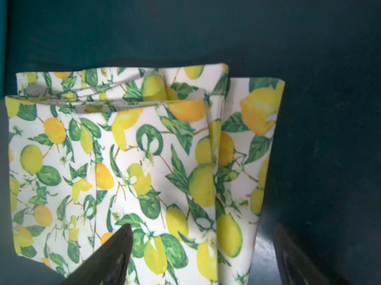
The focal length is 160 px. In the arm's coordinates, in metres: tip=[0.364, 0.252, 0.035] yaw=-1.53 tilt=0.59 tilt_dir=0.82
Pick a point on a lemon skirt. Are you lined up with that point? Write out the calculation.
Lemon skirt: pixel (139, 155)
Going straight down, the gripper lands at: (204, 227)
Offset right in the picture: about -0.044 m
Offset up in the picture: about 0.040 m
Picture right, in the arm's axes = (cos(yaw), sin(yaw)) = (cos(-1.53), sin(-1.53)) = (0.041, -0.999)
Picture up, in the arm's axes = (-sin(yaw), cos(yaw)) = (0.999, 0.041)
Move = offset right * picture right + offset up * picture up = -0.044 * (0.041, -0.999) + 0.040 * (0.999, 0.041) = (0.038, 0.046) m
Target = tip + move = (0.364, 0.252) + (0.038, 0.046) = (0.402, 0.298) m
Distance to move = sqrt(0.038^2 + 0.046^2) = 0.060 m
Lined up (within 0.02 m)? 0.060 >= 0.02, so no
